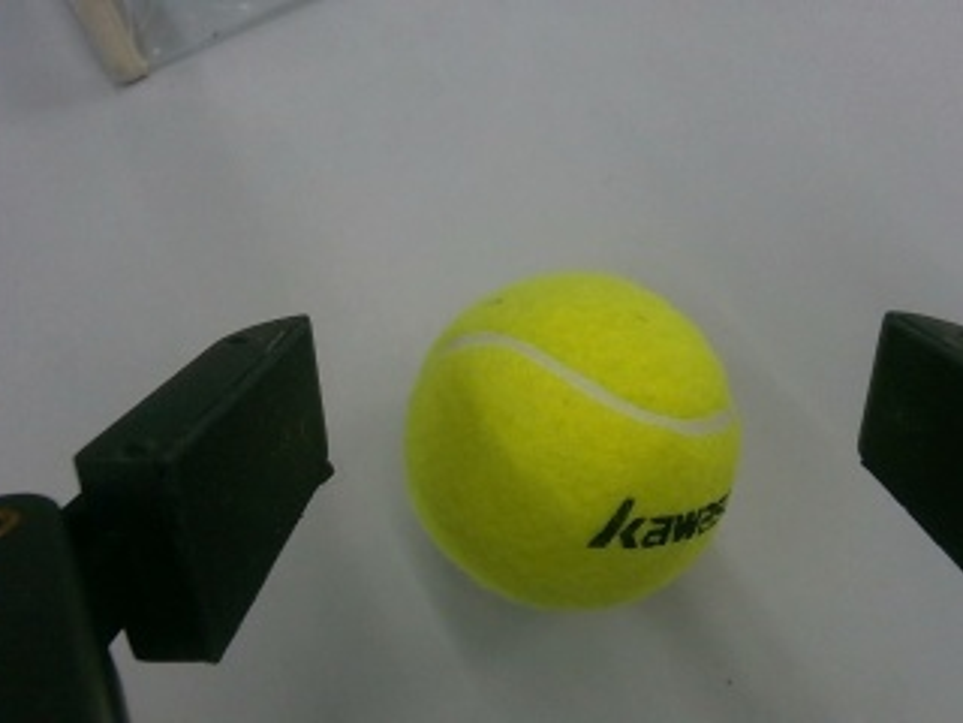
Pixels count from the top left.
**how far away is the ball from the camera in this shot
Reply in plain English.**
The distance from the camera to the ball is 10 cm.

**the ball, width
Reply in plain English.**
A grasp on the ball requires a jaw opening of about 6 cm.

